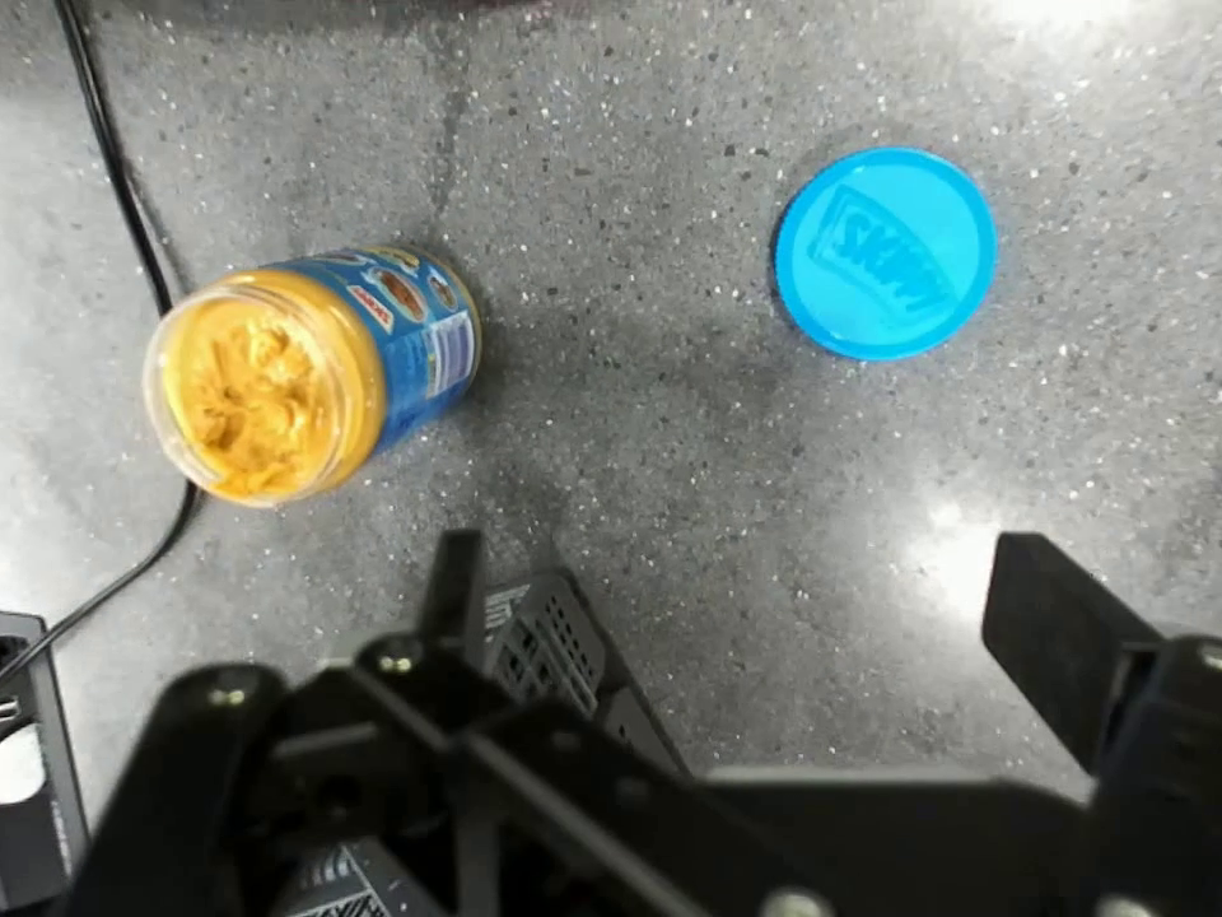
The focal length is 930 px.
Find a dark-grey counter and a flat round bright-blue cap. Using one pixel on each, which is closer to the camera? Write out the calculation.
Dark-grey counter: pixel (653, 432), depth: about 37.8 cm
Flat round bright-blue cap: pixel (885, 252), depth: about 31.9 cm
Depths: 31.9 < 37.8
Closer: flat round bright-blue cap
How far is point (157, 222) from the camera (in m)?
0.408
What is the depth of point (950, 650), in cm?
37.3
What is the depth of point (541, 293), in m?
0.373
